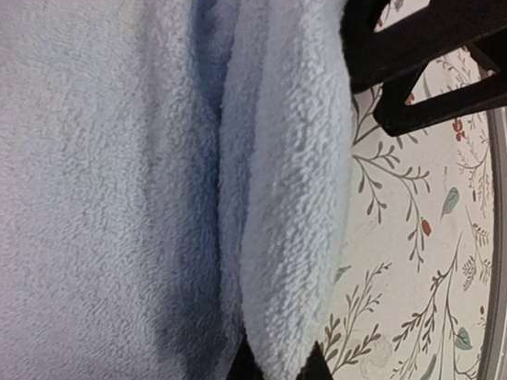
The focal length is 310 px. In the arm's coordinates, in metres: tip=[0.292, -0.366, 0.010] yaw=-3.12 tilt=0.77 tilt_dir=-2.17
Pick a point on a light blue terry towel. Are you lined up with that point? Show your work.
Light blue terry towel: pixel (153, 82)
Spot straight below the gripper: (270, 329)
Error right in the picture ≈ -0.042 m
Error up in the picture ≈ 0.079 m
Picture right, in the arm's axes = (cos(yaw), sin(yaw)) = (cos(-3.12), sin(-3.12)) = (-1.000, -0.022)
Picture up, in the arm's axes = (-sin(yaw), cos(yaw)) = (0.022, -1.000)
Move = error right × picture right + error up × picture up = -0.042 × (-1.000, -0.022) + 0.079 × (0.022, -1.000) = (0.044, -0.078) m
Goal = tip + move = (0.292, -0.366) + (0.044, -0.078) = (0.336, -0.444) m
Distance to move = √(0.044² + (-0.078)²) = 0.090 m
Lined up (within 0.02 m)? 0.090 ≥ 0.02, so no
